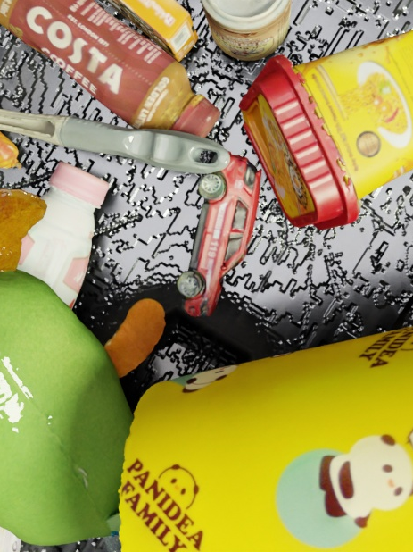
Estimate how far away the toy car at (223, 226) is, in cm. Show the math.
Opposite edges: (237, 156), (201, 316)
Physical span ≈ 11.7 cm
Span in the image = sqrt((237 - 201)^2 + (316 - 156)^2) = 164 px
Focal length ≈ 820 px
Depth = focal length * physical span / span in the image = 820 * 11.7 / 164 = 58.5 cm
